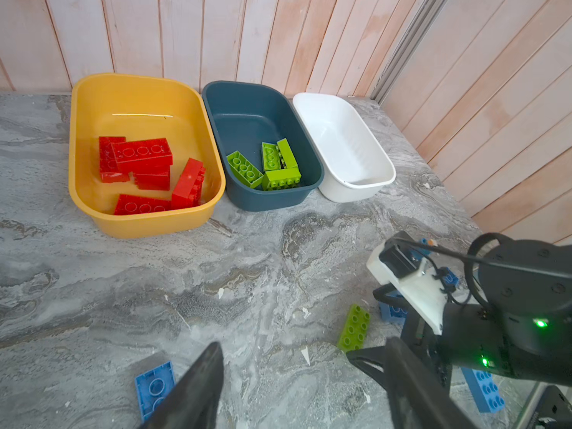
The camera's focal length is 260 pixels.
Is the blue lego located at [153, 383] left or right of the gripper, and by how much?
Relative to the jaws, the side-to-side position of the blue lego located at [153, 383] is 14.4 centimeters left.
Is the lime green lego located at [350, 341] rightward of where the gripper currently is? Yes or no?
yes
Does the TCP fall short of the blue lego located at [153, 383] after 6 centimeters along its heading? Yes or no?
yes
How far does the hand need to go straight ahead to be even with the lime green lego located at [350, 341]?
Along where the gripper points, the separation between its tips and the lime green lego located at [350, 341] is 16.8 centimeters.
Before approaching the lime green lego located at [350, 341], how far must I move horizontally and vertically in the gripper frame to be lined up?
To center the lime green lego located at [350, 341] on the tool axis, the gripper moves 6.2 centimeters right and 22.3 centimeters down.
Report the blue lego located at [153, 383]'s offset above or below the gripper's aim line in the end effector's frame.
In the gripper's frame, the blue lego located at [153, 383] sits relative to its pointing line, up or down, at 16.7 centimeters down.
